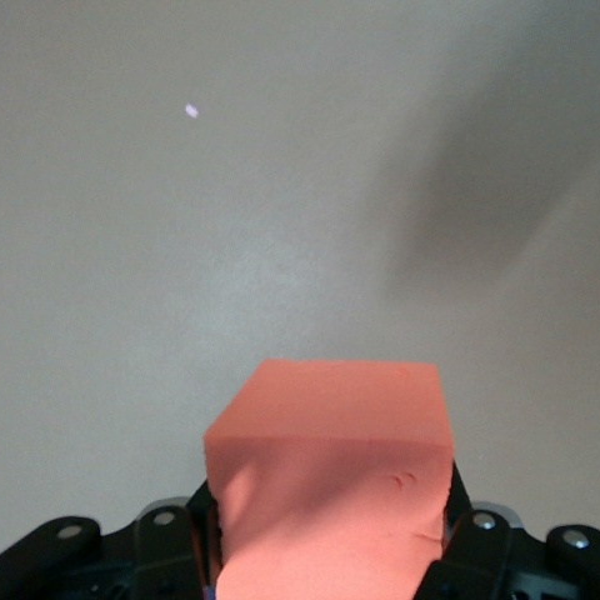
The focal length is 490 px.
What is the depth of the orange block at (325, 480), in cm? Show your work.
Actual span ≈ 6.0 cm
Endpoints: (209, 480), (450, 480)
Span in pixels = 450 - 209 = 241 px
Distance from the camera = focal length × actual span / span in pixels = 490 × 6.0 / 241 = 12.2 cm
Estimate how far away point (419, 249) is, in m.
0.325
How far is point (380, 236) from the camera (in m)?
0.323
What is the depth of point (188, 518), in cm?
11.3
